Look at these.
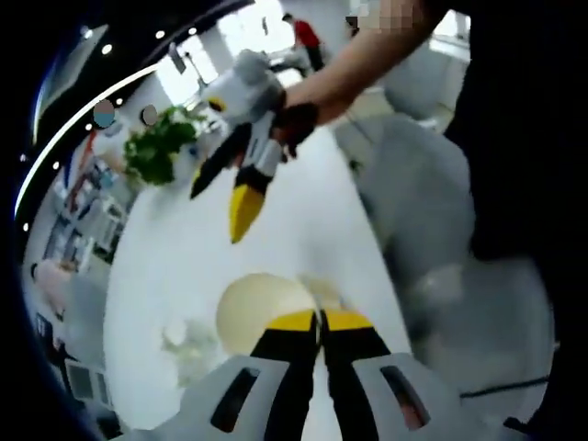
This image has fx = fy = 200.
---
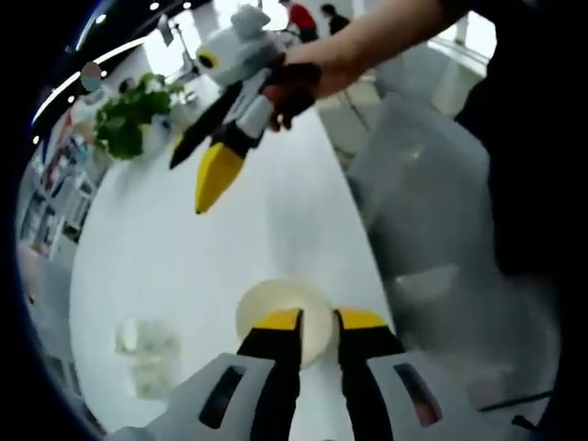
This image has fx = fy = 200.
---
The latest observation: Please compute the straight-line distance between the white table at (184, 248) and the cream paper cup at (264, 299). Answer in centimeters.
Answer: 23.7
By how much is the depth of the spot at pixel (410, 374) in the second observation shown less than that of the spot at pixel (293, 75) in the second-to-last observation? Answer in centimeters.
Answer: 103.5
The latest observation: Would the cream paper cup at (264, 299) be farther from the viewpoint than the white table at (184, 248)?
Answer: no
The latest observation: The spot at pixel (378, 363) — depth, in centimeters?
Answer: 6.0
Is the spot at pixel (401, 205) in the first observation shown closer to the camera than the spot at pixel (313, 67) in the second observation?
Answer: no
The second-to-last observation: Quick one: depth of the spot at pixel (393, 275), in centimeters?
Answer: 27.9
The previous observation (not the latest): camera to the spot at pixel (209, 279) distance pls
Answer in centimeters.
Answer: 35.5
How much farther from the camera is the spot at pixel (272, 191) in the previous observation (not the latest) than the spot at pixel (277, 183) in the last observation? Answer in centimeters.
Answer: 11.2
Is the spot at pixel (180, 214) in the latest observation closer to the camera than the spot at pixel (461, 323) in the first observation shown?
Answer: no
